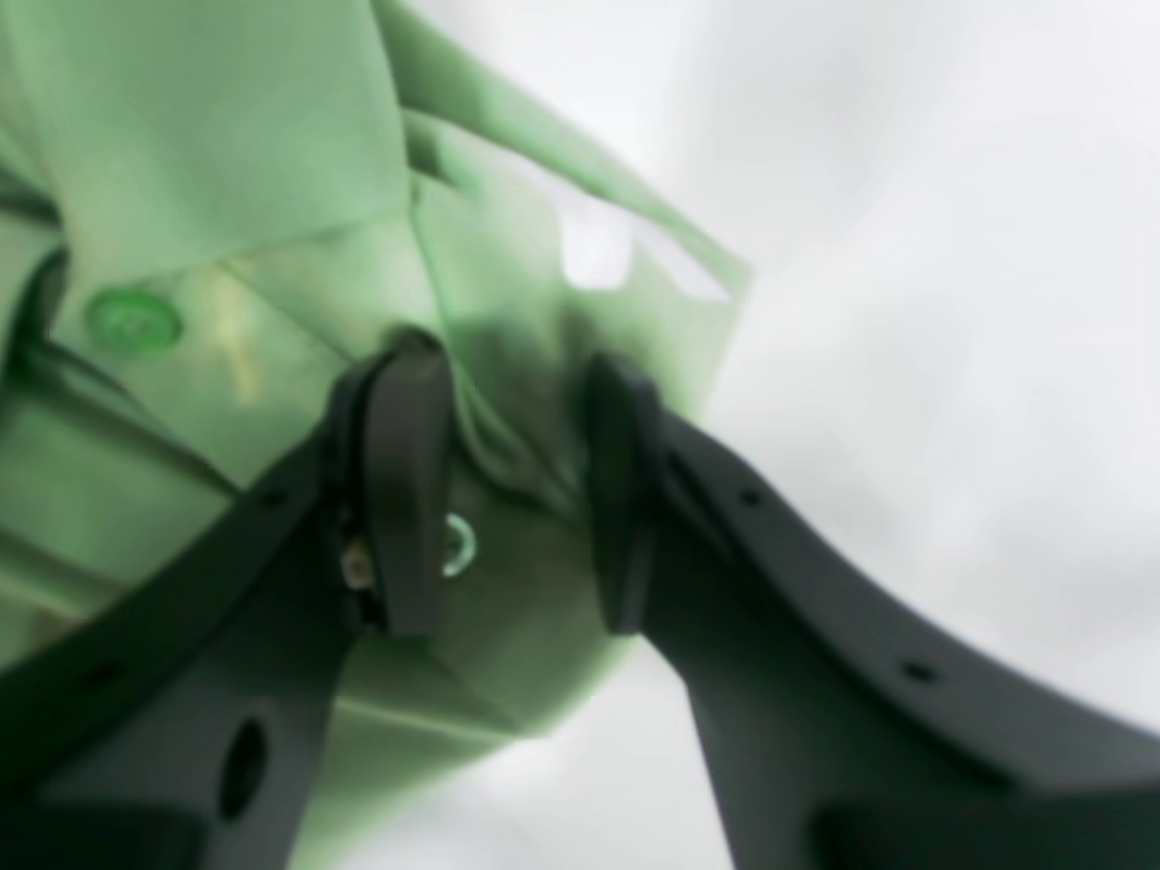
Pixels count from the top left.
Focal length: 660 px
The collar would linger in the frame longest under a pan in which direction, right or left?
Left
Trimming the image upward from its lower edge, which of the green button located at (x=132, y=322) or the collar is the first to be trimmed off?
The green button
